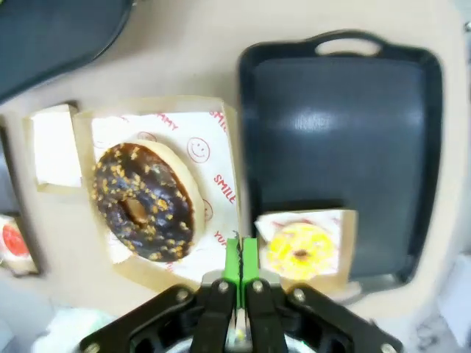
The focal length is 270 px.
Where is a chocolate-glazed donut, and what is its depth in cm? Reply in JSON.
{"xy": [143, 172], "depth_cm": 15.4}
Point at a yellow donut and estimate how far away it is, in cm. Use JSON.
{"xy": [302, 249], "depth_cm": 35.9}
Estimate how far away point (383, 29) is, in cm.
28.2
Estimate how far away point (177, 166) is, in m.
0.157
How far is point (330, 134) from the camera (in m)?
0.336
